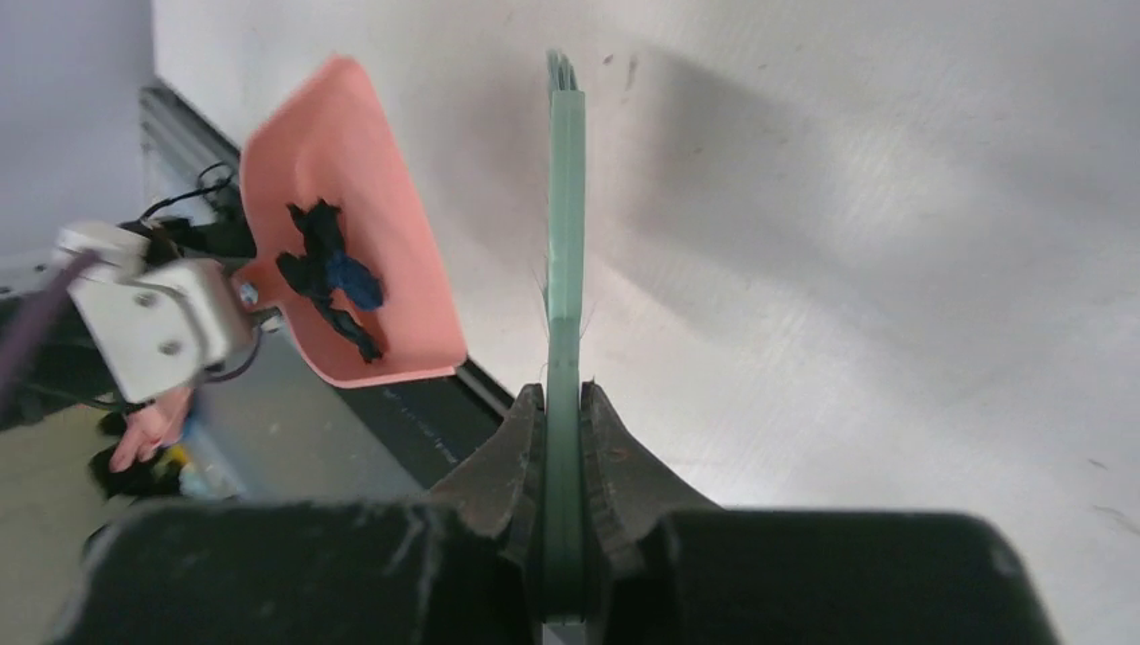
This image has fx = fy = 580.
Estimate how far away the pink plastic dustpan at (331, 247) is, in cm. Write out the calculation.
Real size ≈ 15.0 cm
Opposite edges: (277, 112), (385, 382)
Size in the image = √((385 − 277)² + (382 − 112)²) = 291 px
Distance = focal length × real size / size in the image = 580 × 15.0 / 291 = 29.9 cm
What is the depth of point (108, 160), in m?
0.728
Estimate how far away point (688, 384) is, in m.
0.330
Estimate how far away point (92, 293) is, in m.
0.228
